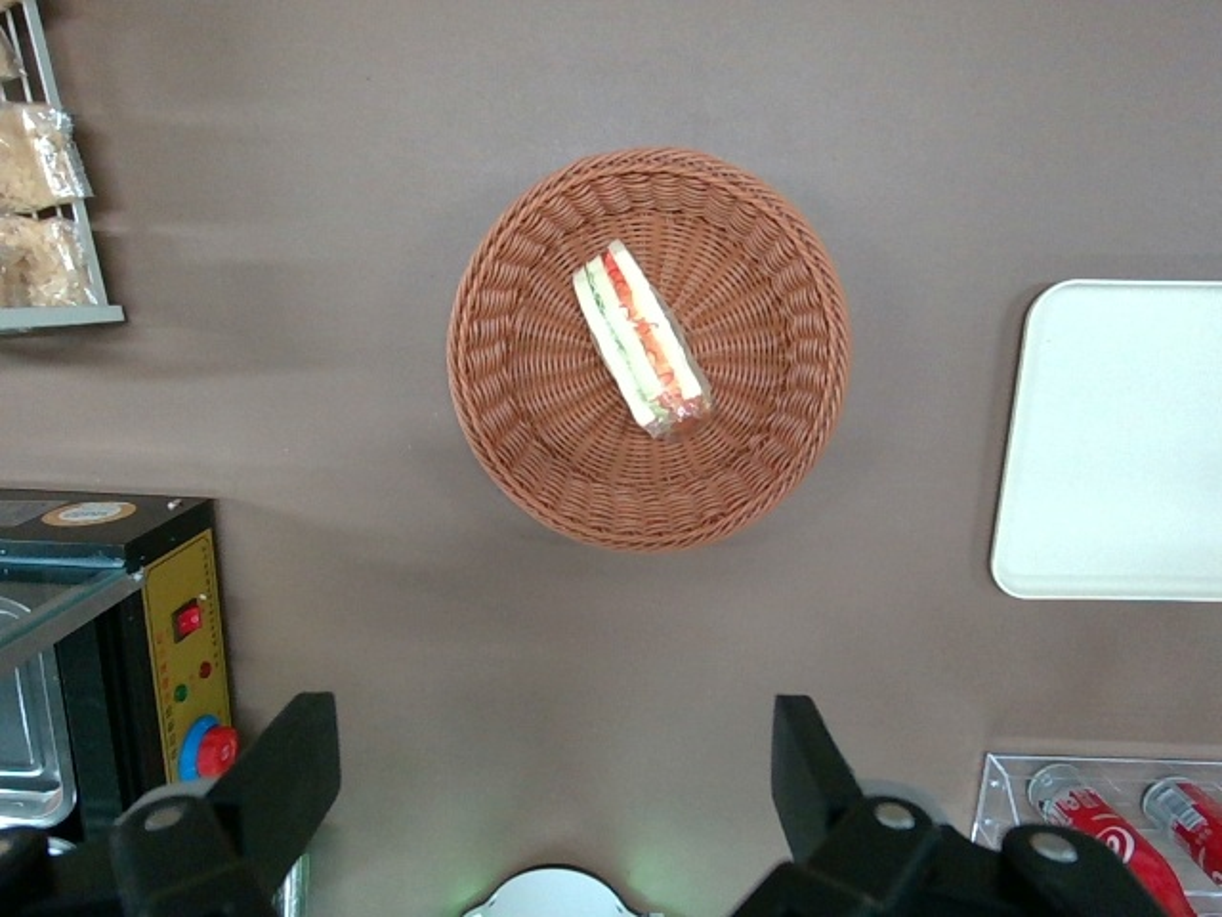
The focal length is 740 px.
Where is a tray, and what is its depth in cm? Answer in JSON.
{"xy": [1117, 440], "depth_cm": 60.5}
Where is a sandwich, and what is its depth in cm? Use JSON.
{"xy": [638, 344], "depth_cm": 49.4}
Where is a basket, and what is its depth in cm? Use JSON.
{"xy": [516, 423], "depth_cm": 58.9}
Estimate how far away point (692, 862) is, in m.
0.72
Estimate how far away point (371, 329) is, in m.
0.59
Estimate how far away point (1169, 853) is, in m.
0.69
